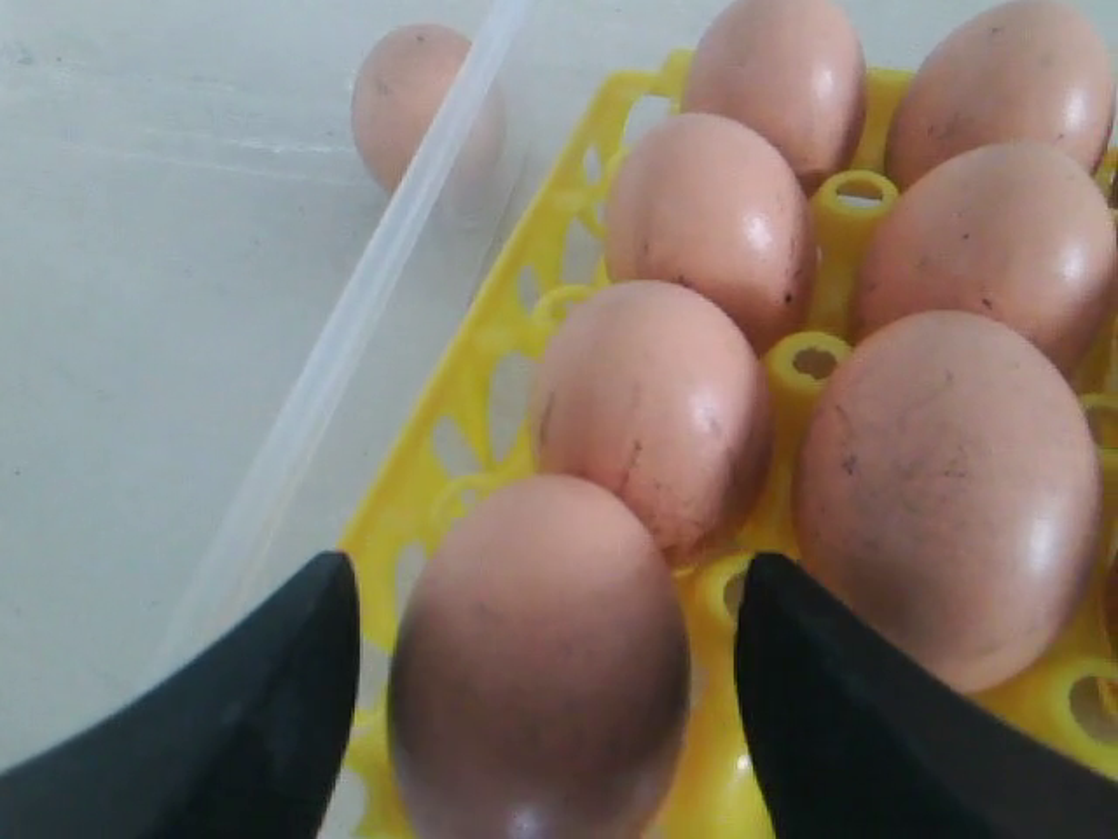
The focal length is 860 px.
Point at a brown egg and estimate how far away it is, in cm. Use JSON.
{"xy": [542, 673], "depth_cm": 10.1}
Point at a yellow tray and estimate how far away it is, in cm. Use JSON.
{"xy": [1061, 700], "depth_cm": 11.9}
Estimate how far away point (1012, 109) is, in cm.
16.9
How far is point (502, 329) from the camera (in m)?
0.192
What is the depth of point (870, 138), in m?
0.199
